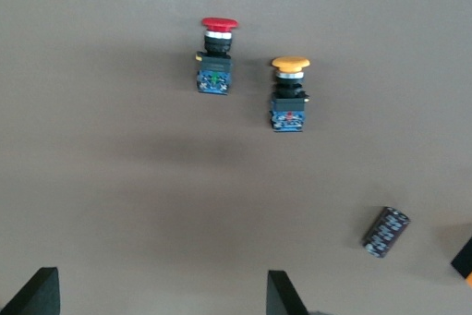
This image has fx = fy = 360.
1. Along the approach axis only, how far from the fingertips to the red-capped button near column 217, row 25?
22.5 centimetres
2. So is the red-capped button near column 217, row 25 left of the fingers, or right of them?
right
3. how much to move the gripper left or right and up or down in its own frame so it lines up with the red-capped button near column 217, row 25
right by 4.2 centimetres, up by 16.3 centimetres
